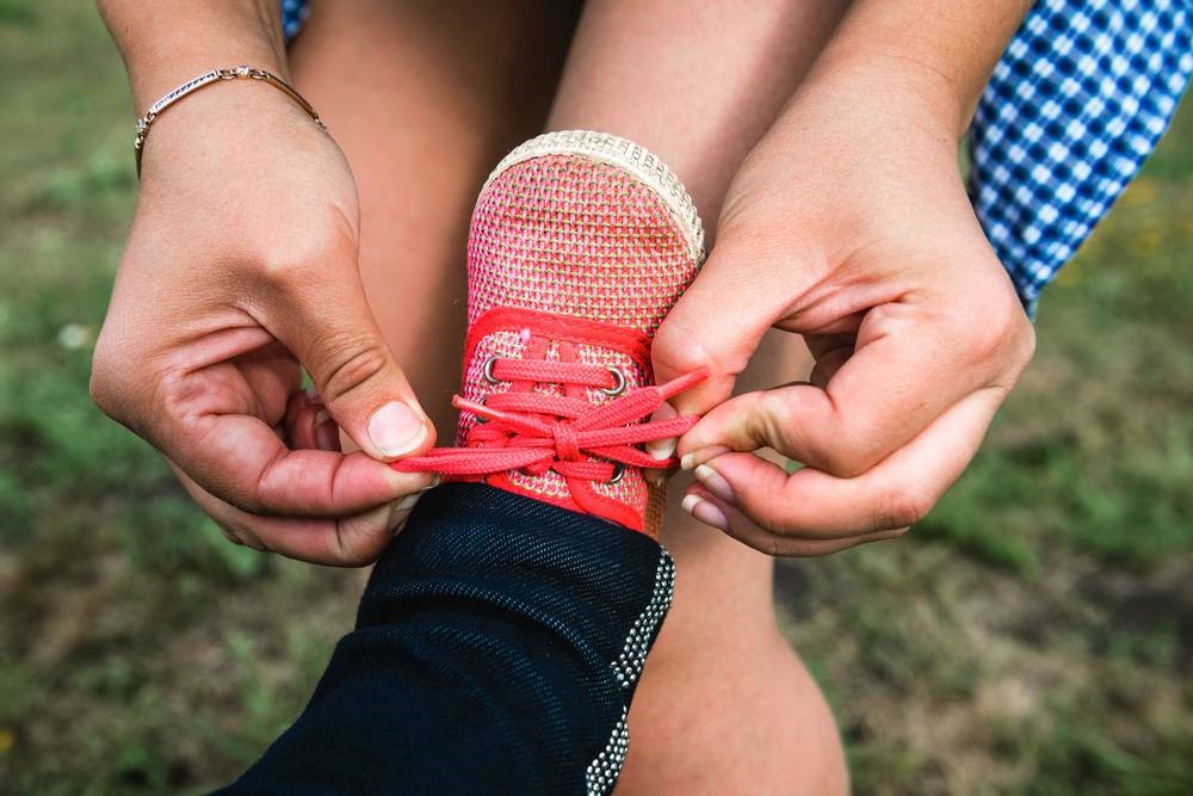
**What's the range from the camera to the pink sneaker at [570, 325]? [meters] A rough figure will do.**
0.49 m

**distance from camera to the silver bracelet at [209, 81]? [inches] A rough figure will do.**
20 in

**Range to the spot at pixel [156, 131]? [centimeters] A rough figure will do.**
50 cm

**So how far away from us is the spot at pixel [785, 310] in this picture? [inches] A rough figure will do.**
18 in

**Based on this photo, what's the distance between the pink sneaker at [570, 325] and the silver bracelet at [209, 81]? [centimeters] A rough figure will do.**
13 cm

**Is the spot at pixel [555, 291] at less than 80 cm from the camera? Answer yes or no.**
Yes

